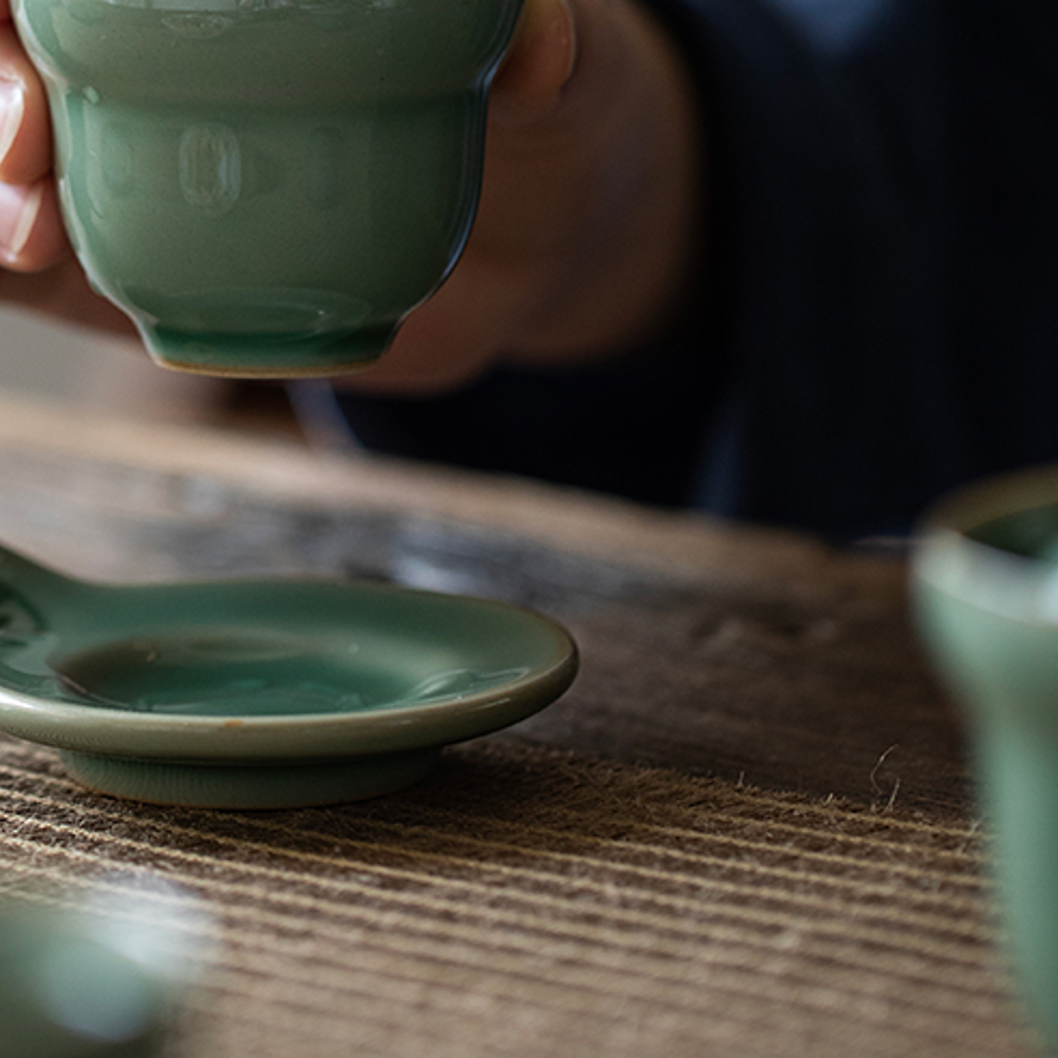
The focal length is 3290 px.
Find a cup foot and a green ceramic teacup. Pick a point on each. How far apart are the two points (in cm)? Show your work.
Cup foot: at (265, 351), depth ≈ 44.8 cm
Green ceramic teacup: at (269, 123), depth ≈ 43.0 cm
Offset in the image plane ≈ 3.1 cm
Depth offset = 44.8 - 43.0 = 1.8 cm
Distance = √(offset in the image plane² + depth offset²) = √(3.1² + 1.8²) = 3.6 cm
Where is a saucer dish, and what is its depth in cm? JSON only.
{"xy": [201, 665], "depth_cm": 46.8}
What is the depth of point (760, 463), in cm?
68.6
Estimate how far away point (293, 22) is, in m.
0.420
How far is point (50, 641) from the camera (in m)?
0.472
